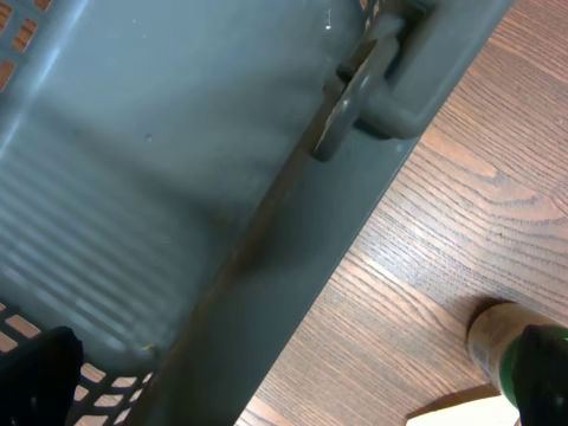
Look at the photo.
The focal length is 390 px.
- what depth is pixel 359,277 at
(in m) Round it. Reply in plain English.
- Looking through the camera, pixel 359,277 is about 0.33 m away.
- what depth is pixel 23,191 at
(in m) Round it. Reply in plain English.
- Looking through the camera, pixel 23,191 is about 0.33 m away.
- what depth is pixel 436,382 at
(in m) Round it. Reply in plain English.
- Looking through the camera, pixel 436,382 is about 0.33 m away.
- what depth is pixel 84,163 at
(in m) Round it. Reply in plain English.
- Looking through the camera, pixel 84,163 is about 0.32 m away.
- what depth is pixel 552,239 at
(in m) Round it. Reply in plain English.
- Looking through the camera, pixel 552,239 is about 0.32 m away.
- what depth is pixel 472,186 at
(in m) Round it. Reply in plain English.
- Looking through the camera, pixel 472,186 is about 0.32 m away.
